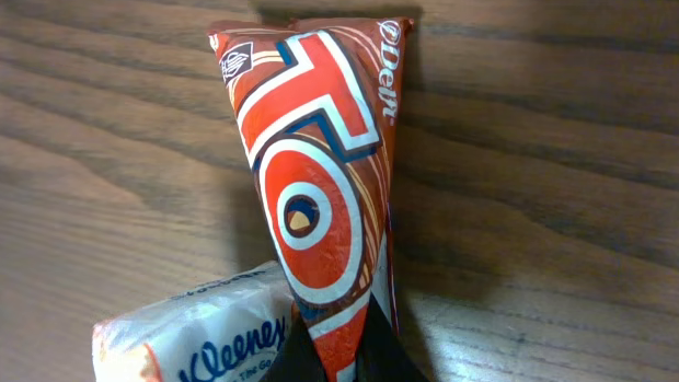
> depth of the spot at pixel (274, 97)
about 2.6 inches
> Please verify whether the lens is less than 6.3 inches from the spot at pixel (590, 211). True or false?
true
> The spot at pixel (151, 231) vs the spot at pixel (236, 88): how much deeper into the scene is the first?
about 2.0 inches
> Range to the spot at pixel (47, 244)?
about 5.3 inches
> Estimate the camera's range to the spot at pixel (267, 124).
about 2.6 inches
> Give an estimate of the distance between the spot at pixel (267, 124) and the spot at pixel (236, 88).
about 0.5 inches
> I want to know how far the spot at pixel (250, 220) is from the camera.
about 4.4 inches
